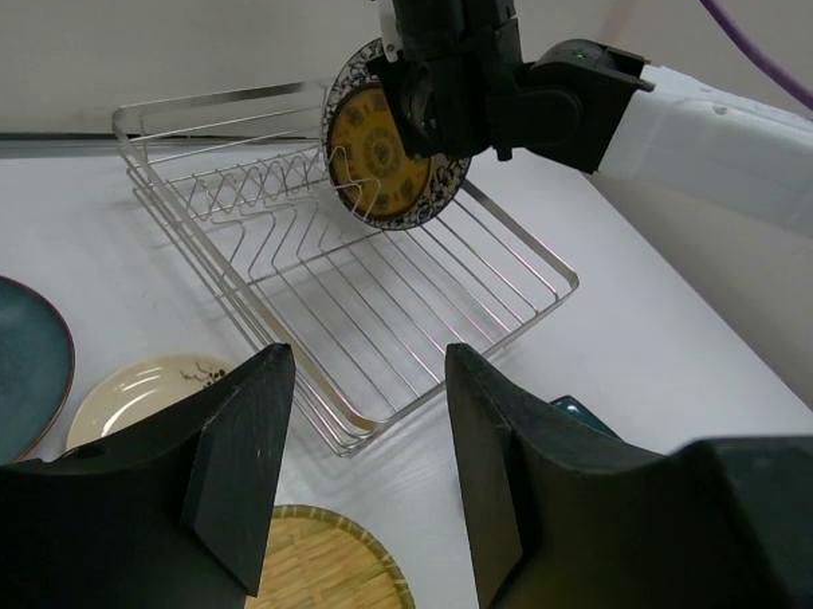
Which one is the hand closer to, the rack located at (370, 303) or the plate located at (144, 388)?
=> The plate.
